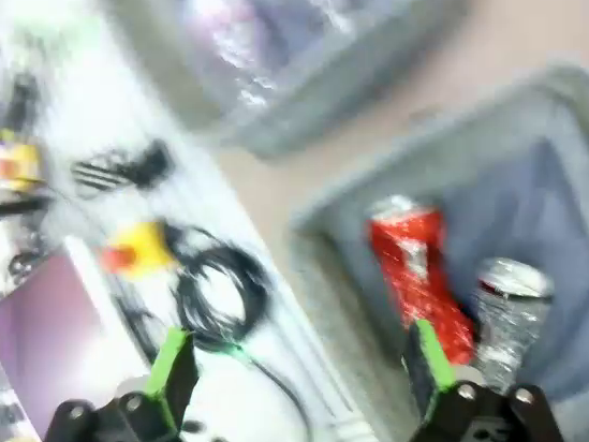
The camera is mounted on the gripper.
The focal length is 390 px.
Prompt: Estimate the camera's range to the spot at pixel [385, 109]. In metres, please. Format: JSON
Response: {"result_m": 0.29}

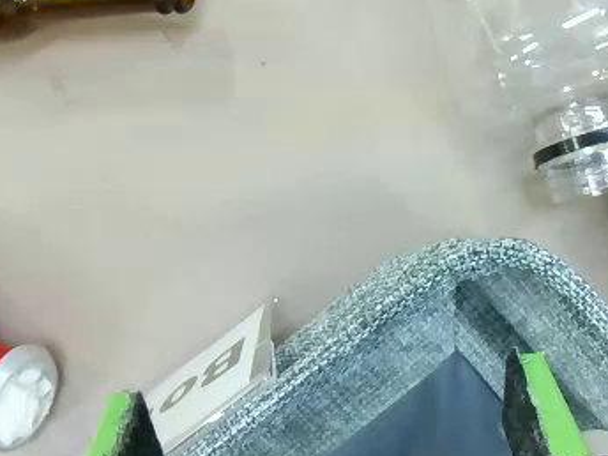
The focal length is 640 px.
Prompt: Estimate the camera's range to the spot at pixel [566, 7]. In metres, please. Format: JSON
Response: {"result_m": 0.19}

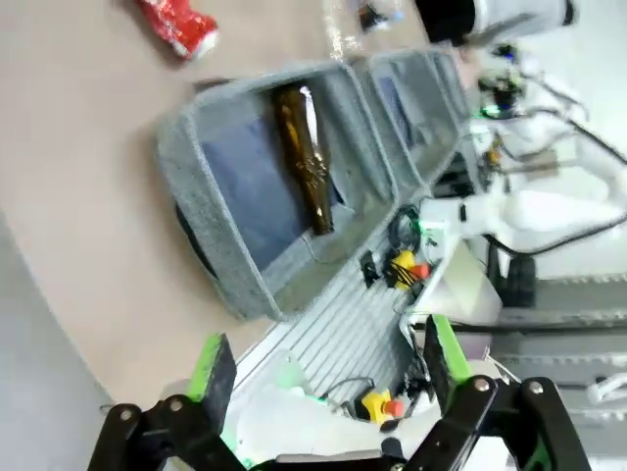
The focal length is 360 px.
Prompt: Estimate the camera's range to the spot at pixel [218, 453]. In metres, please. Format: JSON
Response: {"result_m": 0.07}

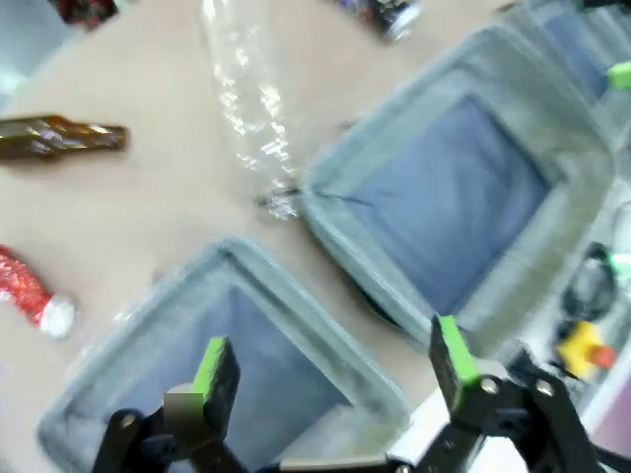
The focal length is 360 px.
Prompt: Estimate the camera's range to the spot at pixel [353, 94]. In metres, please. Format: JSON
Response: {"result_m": 0.36}

